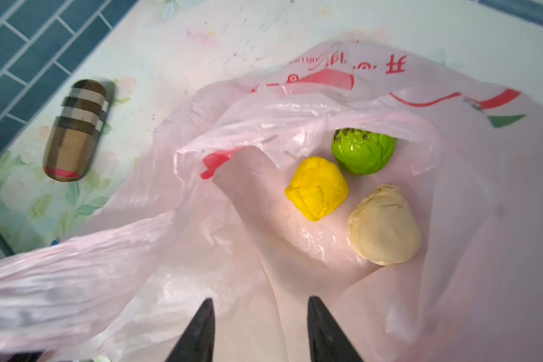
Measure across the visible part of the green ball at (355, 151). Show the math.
Actual size: about 6.4 cm
Edge pixels: (331, 146), (389, 159)
Size in pixels = sqrt((389 - 331)^2 + (159 - 146)^2) = 59 px
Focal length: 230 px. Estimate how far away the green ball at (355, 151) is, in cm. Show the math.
Depth = focal length * actual size / size in pixels = 230 * 6.4 / 59 = 24.9 cm
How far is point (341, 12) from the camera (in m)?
0.397
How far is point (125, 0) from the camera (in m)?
0.472
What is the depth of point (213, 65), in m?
0.406
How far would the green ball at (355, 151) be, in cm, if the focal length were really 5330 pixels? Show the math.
Depth = focal length * actual size / size in pixels = 5330 * 6.4 / 59 = 578.2 cm
